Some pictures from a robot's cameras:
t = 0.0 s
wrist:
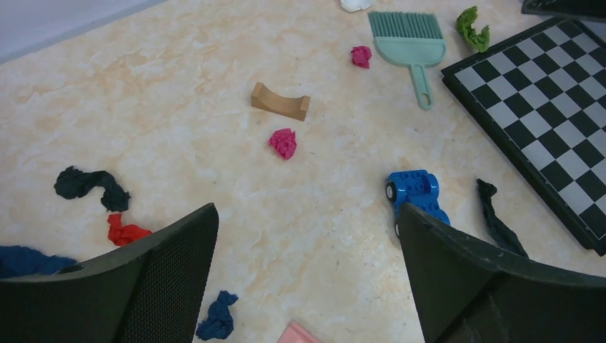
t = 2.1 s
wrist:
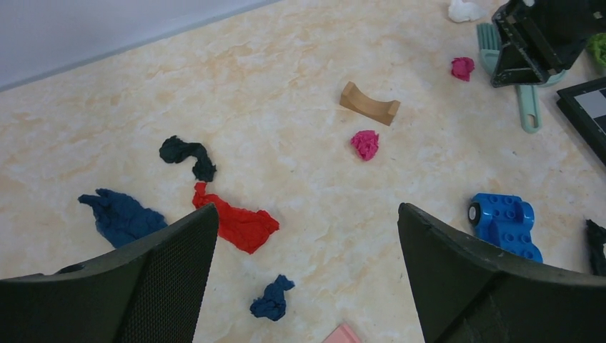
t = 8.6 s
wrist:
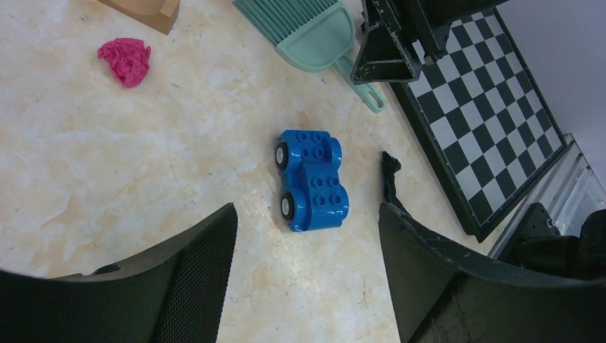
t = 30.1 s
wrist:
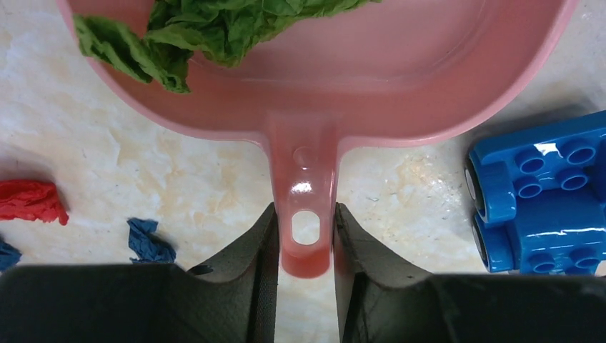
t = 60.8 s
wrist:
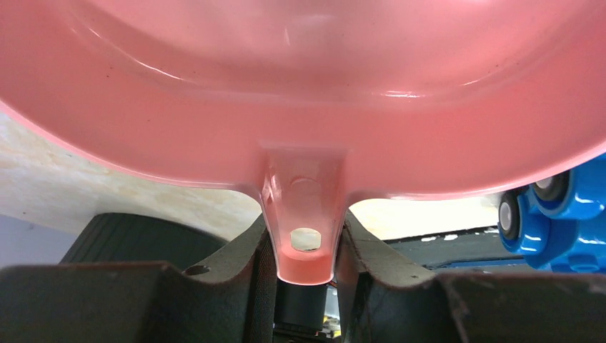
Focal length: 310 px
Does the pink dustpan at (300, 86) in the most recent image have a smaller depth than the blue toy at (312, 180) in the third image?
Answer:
yes
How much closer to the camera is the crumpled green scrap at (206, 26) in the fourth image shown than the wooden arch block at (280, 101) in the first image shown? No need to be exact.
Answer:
330 mm
